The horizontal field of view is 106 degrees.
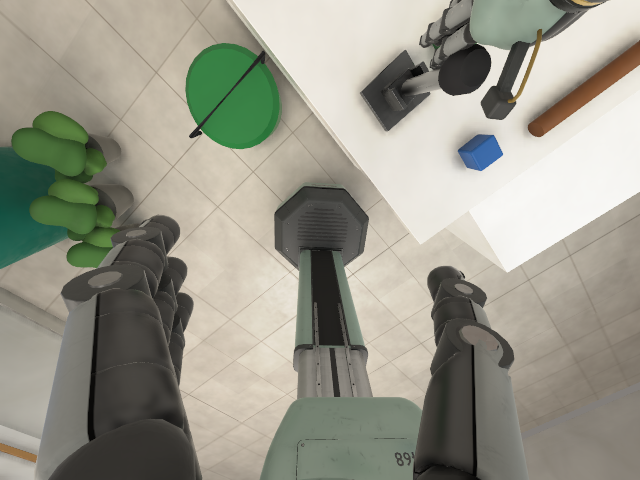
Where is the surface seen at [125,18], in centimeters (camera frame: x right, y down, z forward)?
(-88.8, -101.1, 109.7)

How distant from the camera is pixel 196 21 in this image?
43.84 inches

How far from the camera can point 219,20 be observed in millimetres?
1116

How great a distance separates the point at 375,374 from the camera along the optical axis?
7.264ft

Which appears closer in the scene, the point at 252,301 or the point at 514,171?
the point at 514,171

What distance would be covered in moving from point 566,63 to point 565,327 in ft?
8.379

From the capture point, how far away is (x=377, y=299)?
184.8 cm

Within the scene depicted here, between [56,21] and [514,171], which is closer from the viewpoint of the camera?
[514,171]

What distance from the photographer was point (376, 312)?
190.2 cm

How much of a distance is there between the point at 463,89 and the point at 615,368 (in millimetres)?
3715

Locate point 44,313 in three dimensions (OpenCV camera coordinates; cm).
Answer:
(-198.7, 53.0, 173.4)

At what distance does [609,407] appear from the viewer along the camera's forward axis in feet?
8.403

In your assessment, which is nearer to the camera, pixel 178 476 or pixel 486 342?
pixel 178 476

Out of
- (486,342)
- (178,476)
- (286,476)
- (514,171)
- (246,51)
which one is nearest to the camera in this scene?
(178,476)

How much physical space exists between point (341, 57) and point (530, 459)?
13.937 feet

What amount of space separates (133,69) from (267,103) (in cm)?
76.2

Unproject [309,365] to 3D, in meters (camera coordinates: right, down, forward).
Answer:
(-0.030, 0.357, 0.684)

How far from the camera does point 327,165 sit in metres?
1.412

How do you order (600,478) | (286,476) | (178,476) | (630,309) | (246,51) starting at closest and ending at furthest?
(178,476), (286,476), (246,51), (630,309), (600,478)

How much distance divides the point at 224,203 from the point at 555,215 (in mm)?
1493

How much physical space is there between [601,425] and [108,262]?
4333mm

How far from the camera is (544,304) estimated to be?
6.399 ft

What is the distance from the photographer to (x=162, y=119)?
1.273 meters
